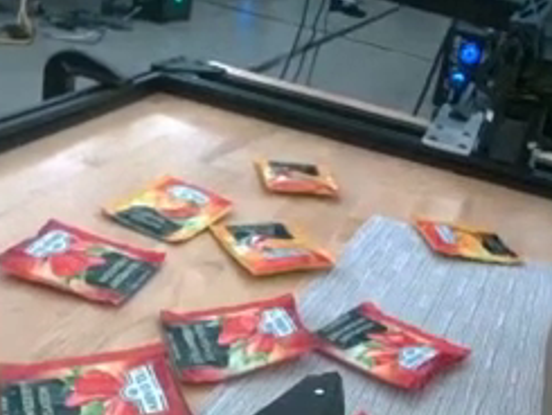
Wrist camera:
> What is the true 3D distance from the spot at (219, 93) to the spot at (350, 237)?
30 cm
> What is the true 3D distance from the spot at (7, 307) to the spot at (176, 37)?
350 cm
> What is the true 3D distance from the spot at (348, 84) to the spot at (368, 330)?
291 cm
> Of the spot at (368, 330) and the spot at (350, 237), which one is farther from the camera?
The spot at (350, 237).
